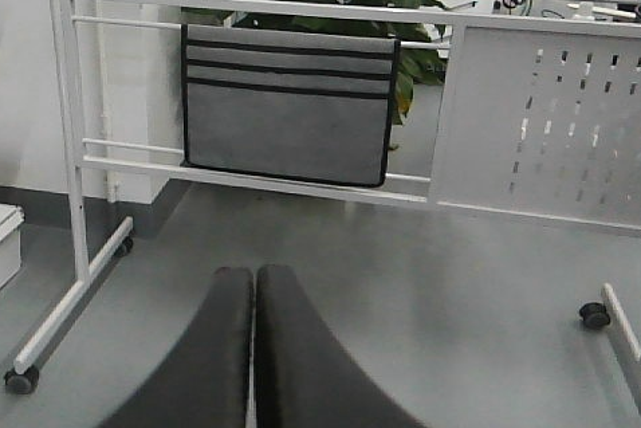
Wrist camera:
which way does the whiteboard stand at 562,124 need to move to get to the grey fabric pocket? left or right? Format: JSON Answer: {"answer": "left"}
The grey fabric pocket wider than 24 centimeters? Format: JSON Answer: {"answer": true}
